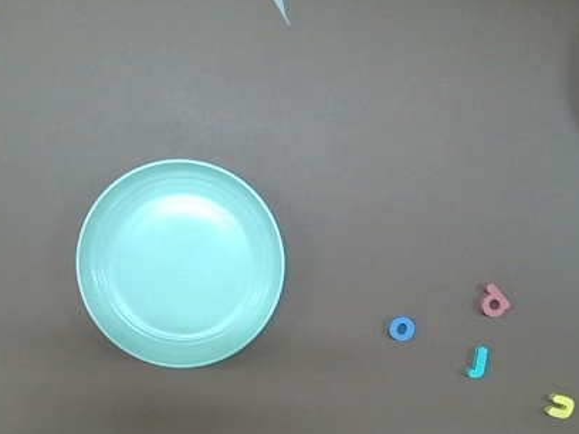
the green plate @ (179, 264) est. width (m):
0.199
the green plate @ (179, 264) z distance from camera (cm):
54.1
